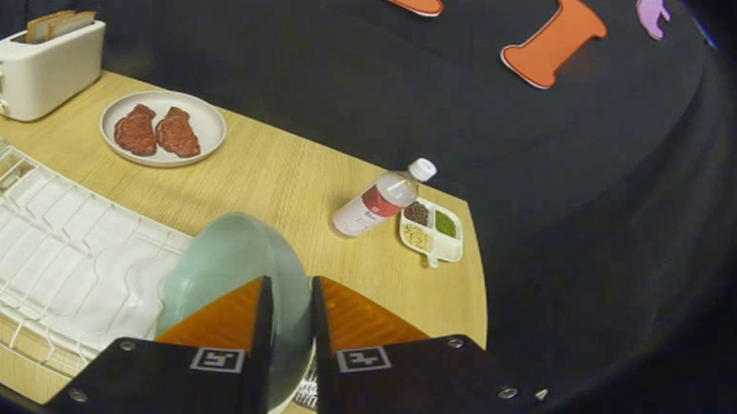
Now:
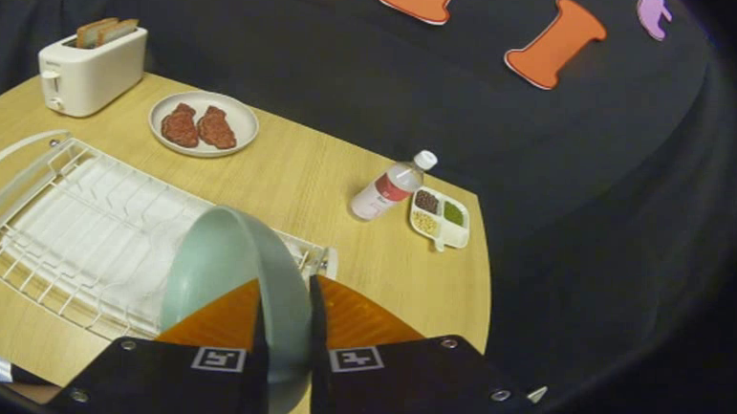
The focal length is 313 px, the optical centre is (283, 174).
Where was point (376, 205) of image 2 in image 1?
[363, 220]
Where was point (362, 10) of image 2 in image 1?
[347, 1]
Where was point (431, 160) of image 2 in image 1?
[430, 170]
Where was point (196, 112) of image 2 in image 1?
[155, 114]
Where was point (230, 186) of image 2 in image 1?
[193, 201]
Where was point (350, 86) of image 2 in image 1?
[330, 85]
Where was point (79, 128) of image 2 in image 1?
[25, 134]
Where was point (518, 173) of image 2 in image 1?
[511, 179]
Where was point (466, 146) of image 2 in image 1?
[457, 149]
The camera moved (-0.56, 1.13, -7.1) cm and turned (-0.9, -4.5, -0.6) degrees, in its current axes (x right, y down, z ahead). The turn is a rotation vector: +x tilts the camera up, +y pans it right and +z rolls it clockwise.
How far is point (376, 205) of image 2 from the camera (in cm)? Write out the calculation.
Match in image 1: (363, 220)
Lens distortion: too large to triangulate
Depth by eye ~ 48.6 cm
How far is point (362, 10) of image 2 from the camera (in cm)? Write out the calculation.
Match in image 1: (347, 1)
Lens distortion: too large to triangulate
Depth by eye ~ 46.0 cm
